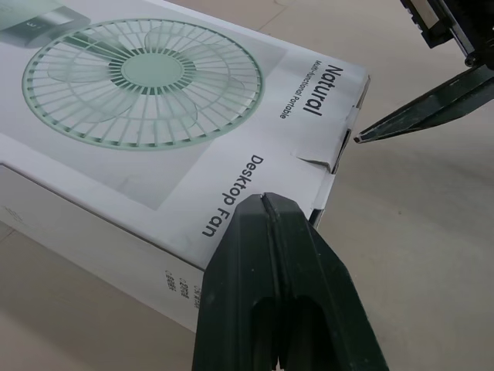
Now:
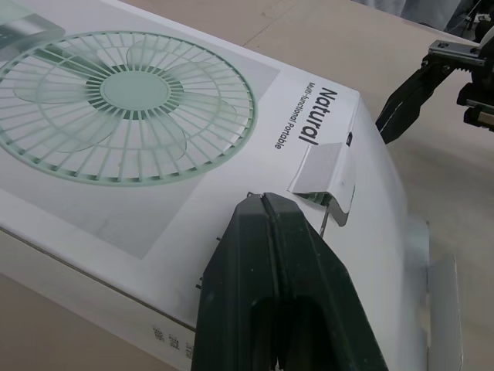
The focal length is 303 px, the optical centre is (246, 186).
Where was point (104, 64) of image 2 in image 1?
[125, 48]
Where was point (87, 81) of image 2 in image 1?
[110, 63]
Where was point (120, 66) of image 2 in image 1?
[138, 49]
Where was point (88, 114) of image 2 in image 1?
[111, 91]
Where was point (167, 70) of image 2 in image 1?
[181, 52]
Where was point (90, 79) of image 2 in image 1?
[112, 61]
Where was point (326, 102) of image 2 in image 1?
[332, 78]
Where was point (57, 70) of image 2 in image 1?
[83, 54]
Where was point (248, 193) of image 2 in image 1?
[252, 157]
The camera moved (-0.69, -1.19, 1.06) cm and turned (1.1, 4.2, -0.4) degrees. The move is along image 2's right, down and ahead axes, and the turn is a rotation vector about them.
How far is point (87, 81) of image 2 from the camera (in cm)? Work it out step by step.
Same point in image 1: (110, 63)
Lens distortion: small
With the camera's turn undone = (110, 63) rotated by (-1.1, -4.2, 0.4) degrees = (84, 64)
Disparity in y = 64 − 81 = -17 px
Pixels from centre = 64 − 186 = -122 px
Depth = (focal length × move down − pixels from centre × move ahead) ÷ disparity = (303 × (-1.19) − (-122) × 1.06) ÷ (-17) = (-360.57 − (-129.32)) ÷ (-17) = -231.25 ÷ (-17) = 13.6 cm
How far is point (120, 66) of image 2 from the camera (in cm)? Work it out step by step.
Same point in image 1: (138, 49)
Lens distortion: small
With the camera's turn undone = (138, 49) rotated by (-1.1, -4.2, 0.4) degrees = (114, 51)
Disparity in y = 51 − 66 = -15 px
Pixels from centre = 51 − 186 = -135 px
Depth = (focal length × move down − pixels from centre × move ahead) ÷ disparity = (303 × (-1.19) − (-135) × 1.06) ÷ (-15) = (-360.57 − (-143.1)) ÷ (-15) = -217.47 ÷ (-15) = 14.5 cm
